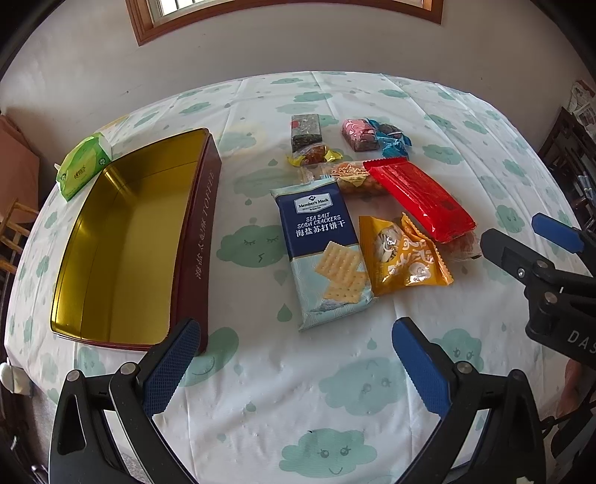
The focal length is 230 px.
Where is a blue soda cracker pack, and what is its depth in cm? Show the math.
Pixel: (321, 242)
Edges: (289, 259), (358, 243)
Size in the image = √((358 − 289)² + (259 − 243)²) = 71 px
Real size ≈ 5.3 cm
Distance = focal length × real size / size in the image = 230 × 5.3 / 71 = 17.2 cm
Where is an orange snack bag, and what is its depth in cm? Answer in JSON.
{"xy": [400, 256], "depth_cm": 15.9}
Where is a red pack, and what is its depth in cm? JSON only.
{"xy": [446, 220], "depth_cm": 15.5}
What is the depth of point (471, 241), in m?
0.167
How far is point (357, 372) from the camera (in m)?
0.146
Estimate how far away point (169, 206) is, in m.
0.237
